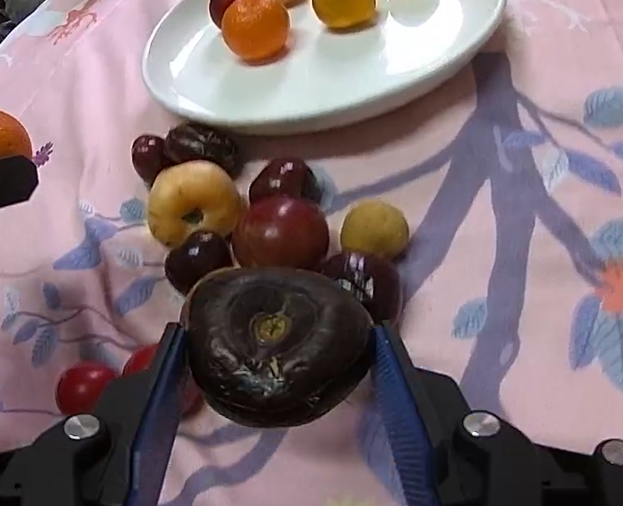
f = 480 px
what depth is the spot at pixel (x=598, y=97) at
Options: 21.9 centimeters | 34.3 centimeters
21.9 centimeters
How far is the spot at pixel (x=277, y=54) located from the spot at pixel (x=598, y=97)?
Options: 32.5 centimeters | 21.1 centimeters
21.1 centimeters
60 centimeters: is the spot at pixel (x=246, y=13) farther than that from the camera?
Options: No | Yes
No
